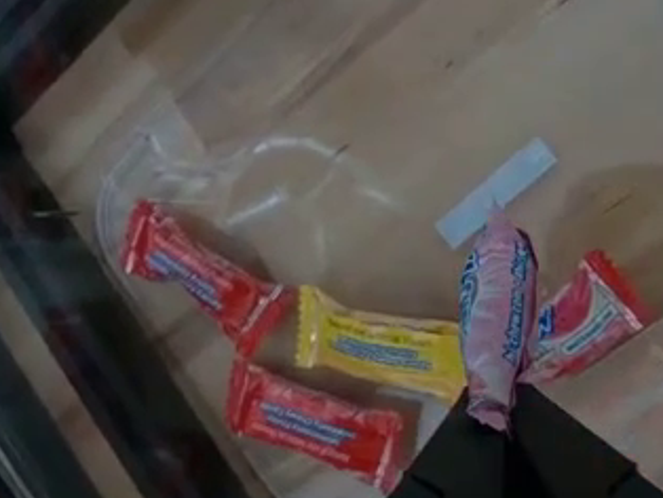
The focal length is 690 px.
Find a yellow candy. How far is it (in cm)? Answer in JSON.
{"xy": [389, 349], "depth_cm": 19.4}
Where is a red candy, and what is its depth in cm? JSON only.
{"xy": [281, 412], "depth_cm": 21.0}
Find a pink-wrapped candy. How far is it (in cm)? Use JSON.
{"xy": [497, 302], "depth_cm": 11.0}
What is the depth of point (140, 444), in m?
0.220
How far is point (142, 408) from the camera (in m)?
0.223
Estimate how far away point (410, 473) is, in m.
0.075
